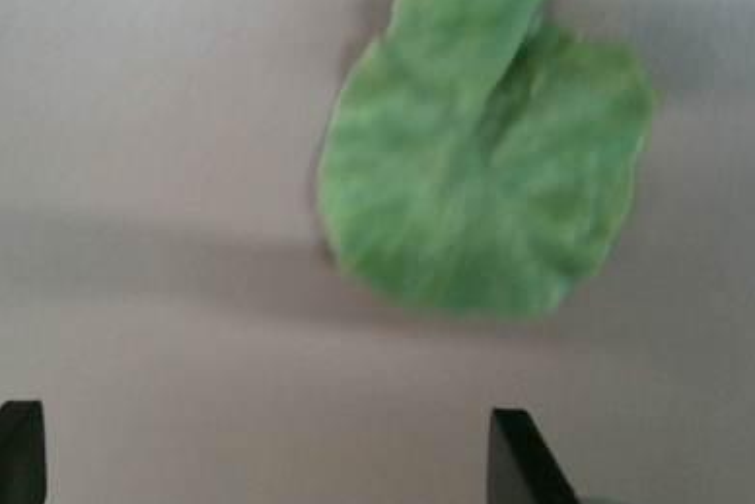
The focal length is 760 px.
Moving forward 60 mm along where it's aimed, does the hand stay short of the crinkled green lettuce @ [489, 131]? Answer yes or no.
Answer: Yes
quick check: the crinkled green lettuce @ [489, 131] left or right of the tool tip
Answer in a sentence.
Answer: From the hand's current position, the crinkled green lettuce @ [489, 131] is to the right.
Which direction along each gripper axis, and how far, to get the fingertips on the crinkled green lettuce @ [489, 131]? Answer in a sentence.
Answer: The TCP reaches the crinkled green lettuce @ [489, 131] after a tool-frame translation of 68 mm right, 64 mm up and 91 mm forward.
